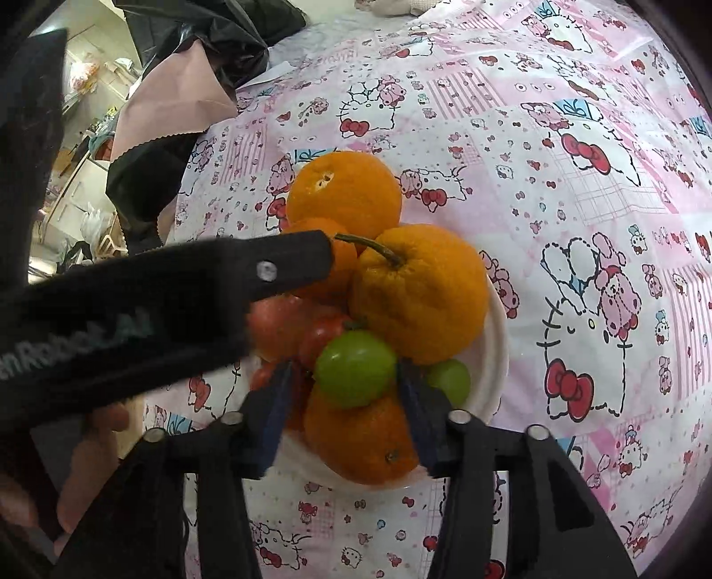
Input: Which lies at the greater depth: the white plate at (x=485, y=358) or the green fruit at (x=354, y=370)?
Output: The white plate.
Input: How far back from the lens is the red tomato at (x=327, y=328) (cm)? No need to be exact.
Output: 14 centimetres.
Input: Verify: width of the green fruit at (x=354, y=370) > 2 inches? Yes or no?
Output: No.
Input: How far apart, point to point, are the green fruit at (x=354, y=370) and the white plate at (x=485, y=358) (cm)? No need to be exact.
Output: 9 centimetres.
